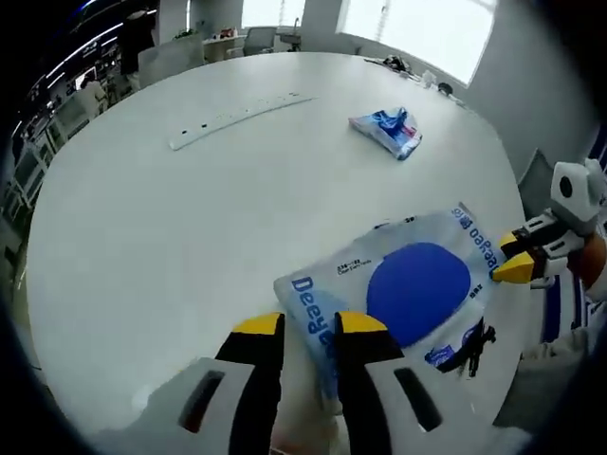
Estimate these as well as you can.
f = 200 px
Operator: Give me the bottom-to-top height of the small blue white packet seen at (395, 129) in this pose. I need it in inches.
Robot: I'd say 1.4 in.
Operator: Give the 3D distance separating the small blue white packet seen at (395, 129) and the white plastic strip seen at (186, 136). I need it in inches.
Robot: Estimated: 13.1 in.
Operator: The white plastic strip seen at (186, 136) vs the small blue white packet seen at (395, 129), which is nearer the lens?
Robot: It's the white plastic strip.
